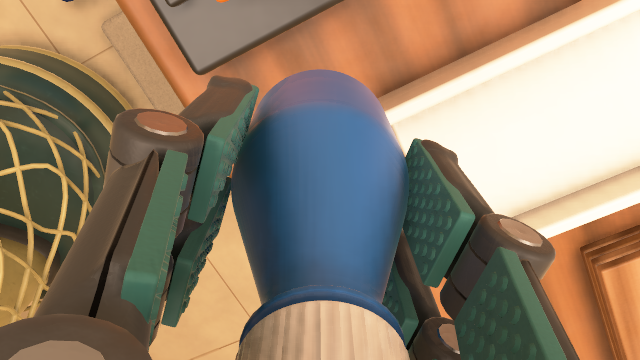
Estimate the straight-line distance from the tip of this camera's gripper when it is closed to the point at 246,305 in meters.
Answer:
1.33

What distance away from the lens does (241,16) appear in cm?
25.3

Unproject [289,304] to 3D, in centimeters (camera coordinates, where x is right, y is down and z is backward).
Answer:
(-0.5, 1.9, -7.2)

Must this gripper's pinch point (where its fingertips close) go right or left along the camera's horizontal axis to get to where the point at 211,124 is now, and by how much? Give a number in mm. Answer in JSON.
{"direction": "left", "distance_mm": 20}

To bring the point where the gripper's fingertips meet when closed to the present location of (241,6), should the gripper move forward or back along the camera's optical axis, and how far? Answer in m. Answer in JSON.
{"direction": "forward", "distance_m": 0.122}

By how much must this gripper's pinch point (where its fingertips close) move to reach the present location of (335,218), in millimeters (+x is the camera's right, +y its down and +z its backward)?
(6, -2, 37)

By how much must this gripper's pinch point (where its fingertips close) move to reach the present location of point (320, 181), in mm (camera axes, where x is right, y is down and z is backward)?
(3, -9, 29)

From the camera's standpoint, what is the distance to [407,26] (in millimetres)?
284

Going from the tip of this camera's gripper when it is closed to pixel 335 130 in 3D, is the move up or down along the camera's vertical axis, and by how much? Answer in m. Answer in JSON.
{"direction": "up", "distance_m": 0.021}

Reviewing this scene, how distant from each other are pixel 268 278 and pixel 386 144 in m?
0.05

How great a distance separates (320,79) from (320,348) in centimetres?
10.4

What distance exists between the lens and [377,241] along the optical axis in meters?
0.09

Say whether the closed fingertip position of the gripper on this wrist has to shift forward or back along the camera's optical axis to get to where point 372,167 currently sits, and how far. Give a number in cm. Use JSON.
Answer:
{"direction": "back", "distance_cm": 2.0}

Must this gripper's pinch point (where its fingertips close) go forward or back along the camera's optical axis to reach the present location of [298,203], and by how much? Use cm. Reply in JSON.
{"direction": "back", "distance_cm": 3.3}

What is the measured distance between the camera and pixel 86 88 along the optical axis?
1.00m

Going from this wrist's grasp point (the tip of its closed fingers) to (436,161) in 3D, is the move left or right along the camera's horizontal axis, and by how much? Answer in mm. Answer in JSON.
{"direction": "right", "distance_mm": 33}

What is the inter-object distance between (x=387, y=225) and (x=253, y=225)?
0.096 feet

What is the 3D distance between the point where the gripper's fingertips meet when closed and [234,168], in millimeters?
24

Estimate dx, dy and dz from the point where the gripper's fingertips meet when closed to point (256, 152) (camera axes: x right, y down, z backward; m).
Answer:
(-0.014, -0.016, 0.011)

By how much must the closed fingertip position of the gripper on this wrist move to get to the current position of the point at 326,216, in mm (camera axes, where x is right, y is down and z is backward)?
(4, -2, 37)
